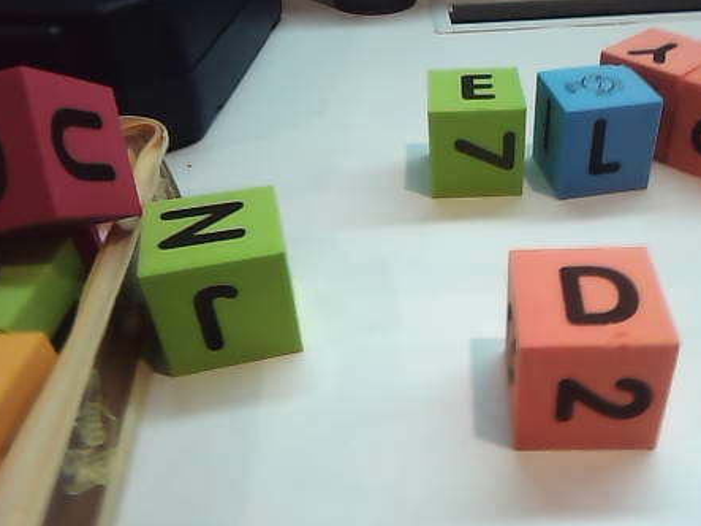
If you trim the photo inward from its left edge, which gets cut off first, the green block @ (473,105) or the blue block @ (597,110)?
the green block
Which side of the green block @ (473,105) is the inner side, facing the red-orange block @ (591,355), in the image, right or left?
right
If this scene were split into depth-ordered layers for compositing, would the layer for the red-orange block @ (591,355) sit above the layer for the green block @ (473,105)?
yes
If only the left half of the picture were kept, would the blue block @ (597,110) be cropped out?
yes
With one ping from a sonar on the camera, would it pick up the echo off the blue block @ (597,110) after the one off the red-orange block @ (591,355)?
yes
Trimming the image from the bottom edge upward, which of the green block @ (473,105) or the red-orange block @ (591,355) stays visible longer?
the green block
